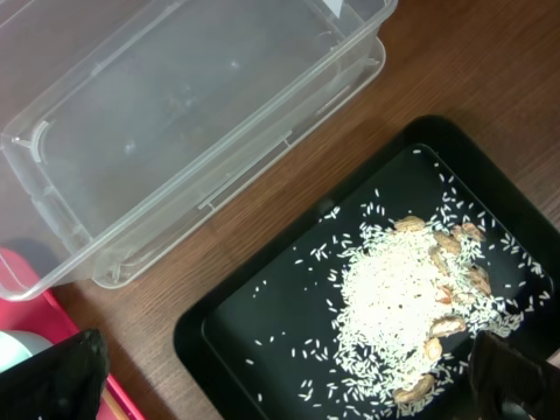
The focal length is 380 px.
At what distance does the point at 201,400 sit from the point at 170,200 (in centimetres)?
17.5

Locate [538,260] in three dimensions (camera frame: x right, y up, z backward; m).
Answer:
(0.202, -0.040, -0.289)

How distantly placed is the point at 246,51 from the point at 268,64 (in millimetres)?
24

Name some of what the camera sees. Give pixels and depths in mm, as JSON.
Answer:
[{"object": "black tray", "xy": [257, 315], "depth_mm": 315}]

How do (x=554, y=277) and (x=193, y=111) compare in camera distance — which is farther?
(x=193, y=111)

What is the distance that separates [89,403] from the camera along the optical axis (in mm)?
88

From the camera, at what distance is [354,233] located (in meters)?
0.31

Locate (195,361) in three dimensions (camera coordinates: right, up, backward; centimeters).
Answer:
(-6.5, -11.6, -29.1)

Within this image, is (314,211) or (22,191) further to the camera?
(22,191)

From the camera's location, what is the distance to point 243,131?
22.9 centimetres

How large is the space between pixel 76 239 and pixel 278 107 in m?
0.22

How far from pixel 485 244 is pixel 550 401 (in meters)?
0.26

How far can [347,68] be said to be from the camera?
286 mm

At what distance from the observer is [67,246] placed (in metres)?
0.33

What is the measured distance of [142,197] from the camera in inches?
13.33

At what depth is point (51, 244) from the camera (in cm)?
33.8

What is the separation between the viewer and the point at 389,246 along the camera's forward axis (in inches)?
12.14
